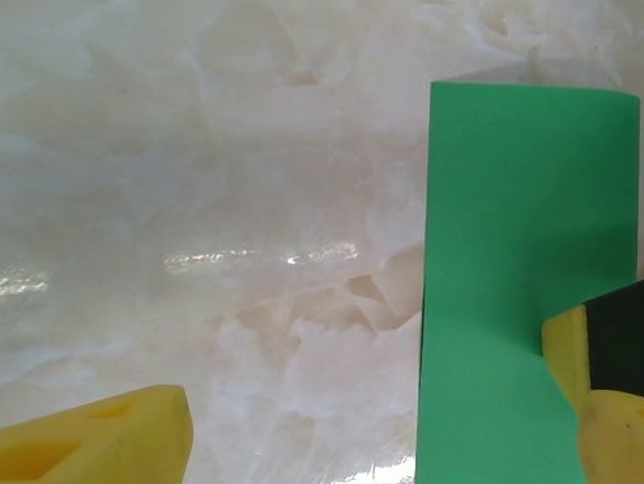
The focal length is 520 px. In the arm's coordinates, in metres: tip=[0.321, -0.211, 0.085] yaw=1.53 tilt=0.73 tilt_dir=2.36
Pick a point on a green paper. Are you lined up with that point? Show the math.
Green paper: at (521, 301)
Where the gripper would land if it went straight down: (263, 349)
Offset right in the image ~ 0.101 m
Offset up in the image ~ 0.011 m
Image right, in the arm's axes = (cos(yaw), sin(yaw)) = (cos(1.53), sin(1.53)) = (0.041, 0.999)
Image up, in the arm's axes = (-sin(yaw), cos(yaw)) = (-0.999, 0.041)
Move = offset right * image right + offset up * image up = 0.101 * (0.041, 0.999) + 0.011 * (-0.999, 0.041) = (-0.007, 0.101) m
New position = tip + move = (0.321, -0.211) + (-0.007, 0.101) = (0.314, -0.110) m
Length of the move = sqrt((-0.007)**2 + 0.101**2) = 0.101 m
Lined up (within 0.02 m)? 0.101 >= 0.02, so no
